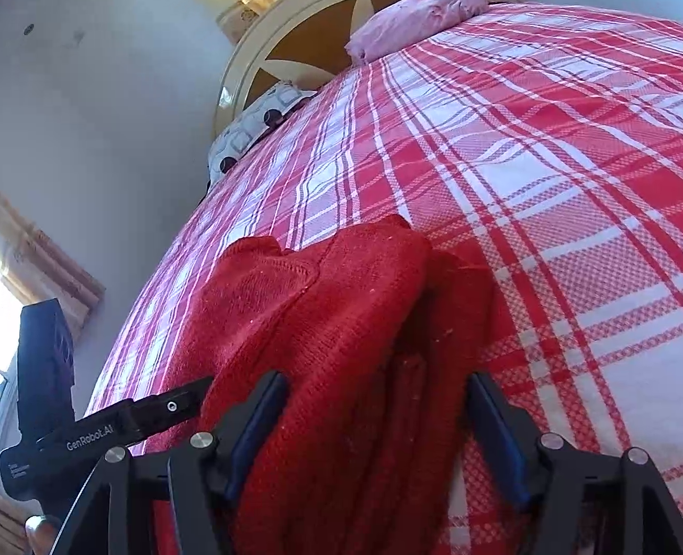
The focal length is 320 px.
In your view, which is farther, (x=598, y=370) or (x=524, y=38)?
(x=524, y=38)

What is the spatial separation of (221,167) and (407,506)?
1436mm

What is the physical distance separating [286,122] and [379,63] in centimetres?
44.2

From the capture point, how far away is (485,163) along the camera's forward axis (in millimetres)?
202

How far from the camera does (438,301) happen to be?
12.1cm

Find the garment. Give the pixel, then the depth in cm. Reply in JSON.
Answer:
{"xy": [329, 328], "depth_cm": 11.3}

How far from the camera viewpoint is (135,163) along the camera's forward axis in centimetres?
175.7

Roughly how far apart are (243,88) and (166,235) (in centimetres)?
100.0

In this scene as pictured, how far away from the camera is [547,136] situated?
178mm

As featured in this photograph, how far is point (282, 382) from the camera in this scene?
9.9cm

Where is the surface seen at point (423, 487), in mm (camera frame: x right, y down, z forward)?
(25, 67, 85)

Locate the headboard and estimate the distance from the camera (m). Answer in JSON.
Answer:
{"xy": [308, 40], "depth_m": 1.299}

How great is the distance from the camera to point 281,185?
0.49m

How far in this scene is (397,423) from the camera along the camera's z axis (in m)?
0.10

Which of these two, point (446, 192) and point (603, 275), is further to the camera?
point (446, 192)

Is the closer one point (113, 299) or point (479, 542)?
point (479, 542)

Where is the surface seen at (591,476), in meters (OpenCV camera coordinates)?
(0.058, 0.047, 0.048)

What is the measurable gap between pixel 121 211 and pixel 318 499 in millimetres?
2100

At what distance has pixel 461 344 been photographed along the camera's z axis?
4.29 inches
